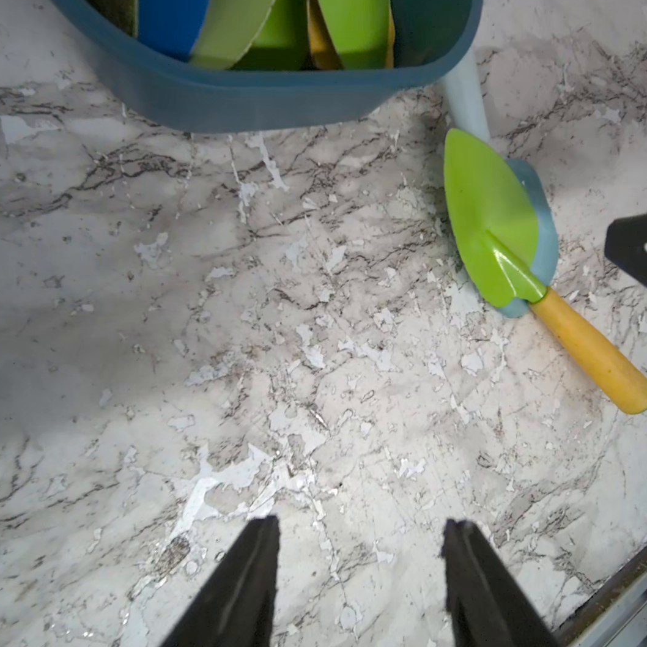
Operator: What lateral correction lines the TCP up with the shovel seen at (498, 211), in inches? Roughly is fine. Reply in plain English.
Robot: In the left-right direction, the shovel is displaced from the claw by 3 in right.
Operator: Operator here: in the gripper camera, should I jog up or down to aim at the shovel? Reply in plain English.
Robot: In the wrist camera frame, the gripper points at the shovel by going up.
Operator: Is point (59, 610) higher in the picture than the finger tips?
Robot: No.
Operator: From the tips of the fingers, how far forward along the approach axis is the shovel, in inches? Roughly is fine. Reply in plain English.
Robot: Along the gripper's pointing direction, the shovel lies ahead of the fingertips by 6 in.
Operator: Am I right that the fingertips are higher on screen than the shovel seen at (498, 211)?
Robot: No.
